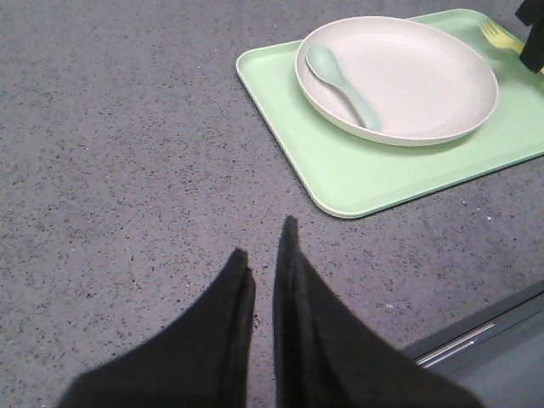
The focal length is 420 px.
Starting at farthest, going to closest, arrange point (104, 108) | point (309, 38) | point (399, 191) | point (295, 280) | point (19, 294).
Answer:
point (309, 38) > point (104, 108) > point (399, 191) > point (19, 294) > point (295, 280)

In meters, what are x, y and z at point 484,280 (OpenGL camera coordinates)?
(0.172, -0.077, -0.342)

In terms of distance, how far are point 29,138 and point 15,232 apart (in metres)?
0.11

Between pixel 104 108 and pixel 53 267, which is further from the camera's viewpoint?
pixel 104 108

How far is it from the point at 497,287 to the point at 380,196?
11.9 centimetres

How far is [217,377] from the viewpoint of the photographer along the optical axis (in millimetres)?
61

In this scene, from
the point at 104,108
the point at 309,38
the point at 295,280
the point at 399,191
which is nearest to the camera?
the point at 295,280

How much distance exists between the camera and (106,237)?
35.3 centimetres

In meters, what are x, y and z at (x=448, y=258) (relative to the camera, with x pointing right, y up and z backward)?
(0.148, -0.062, -0.354)

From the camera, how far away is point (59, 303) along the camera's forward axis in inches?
12.39

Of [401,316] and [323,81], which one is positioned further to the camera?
[323,81]

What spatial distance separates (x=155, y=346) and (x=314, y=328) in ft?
0.10

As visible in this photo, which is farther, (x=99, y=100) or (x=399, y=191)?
(x=99, y=100)

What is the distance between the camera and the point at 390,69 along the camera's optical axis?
0.52 meters

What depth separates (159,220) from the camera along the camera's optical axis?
366 mm

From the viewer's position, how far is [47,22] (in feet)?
1.84

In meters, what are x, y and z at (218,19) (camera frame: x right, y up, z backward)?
(-0.075, 0.232, -0.586)

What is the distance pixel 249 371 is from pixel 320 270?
3.78 inches

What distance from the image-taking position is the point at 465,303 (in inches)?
12.92

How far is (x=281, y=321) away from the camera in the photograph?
0.360 feet

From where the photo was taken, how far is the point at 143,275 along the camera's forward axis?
0.33 m

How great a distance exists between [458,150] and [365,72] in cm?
14.9
